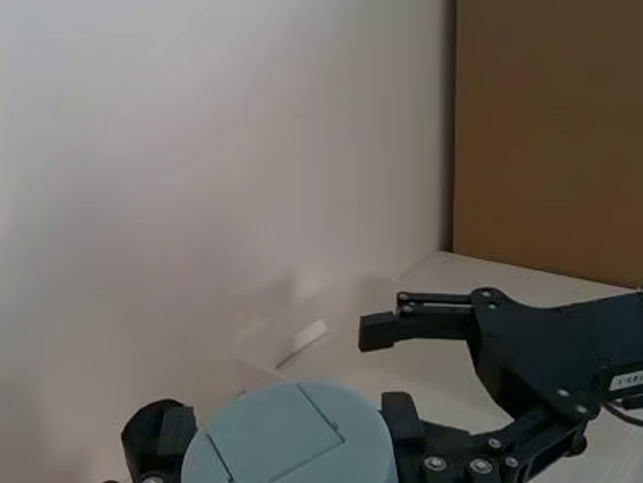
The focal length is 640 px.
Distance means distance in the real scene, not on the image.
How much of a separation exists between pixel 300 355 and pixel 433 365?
0.132 m

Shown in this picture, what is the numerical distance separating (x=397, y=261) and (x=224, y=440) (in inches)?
29.55

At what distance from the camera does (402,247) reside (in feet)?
2.960

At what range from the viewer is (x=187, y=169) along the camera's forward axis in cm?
56.7

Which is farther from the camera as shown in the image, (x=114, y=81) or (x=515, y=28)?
(x=515, y=28)

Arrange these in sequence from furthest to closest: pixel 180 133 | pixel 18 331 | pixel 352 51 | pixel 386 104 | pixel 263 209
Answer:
pixel 386 104 > pixel 352 51 > pixel 263 209 > pixel 180 133 > pixel 18 331

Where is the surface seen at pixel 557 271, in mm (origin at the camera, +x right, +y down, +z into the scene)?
(313, 39, 883)

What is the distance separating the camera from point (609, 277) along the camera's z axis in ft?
2.772

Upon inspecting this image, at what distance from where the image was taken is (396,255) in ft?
2.931

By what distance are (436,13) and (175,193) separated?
0.491 metres

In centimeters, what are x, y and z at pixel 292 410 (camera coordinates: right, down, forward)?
(-0.8, 4.4, 16.7)

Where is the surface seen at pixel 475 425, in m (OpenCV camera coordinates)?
(0.141, 0.170, 0.613)

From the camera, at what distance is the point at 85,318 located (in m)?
0.506

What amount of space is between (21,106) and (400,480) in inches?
15.22

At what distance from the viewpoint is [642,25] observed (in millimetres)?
729

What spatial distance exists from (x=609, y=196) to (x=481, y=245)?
0.188m

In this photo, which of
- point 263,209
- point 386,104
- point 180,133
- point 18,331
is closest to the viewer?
point 18,331

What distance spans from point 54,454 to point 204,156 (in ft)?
0.931

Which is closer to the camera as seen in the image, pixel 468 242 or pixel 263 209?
pixel 263 209

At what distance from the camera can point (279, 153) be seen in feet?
2.179

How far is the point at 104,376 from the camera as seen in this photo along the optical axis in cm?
53.2

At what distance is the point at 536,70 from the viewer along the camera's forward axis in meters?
0.815

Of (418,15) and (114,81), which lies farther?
(418,15)
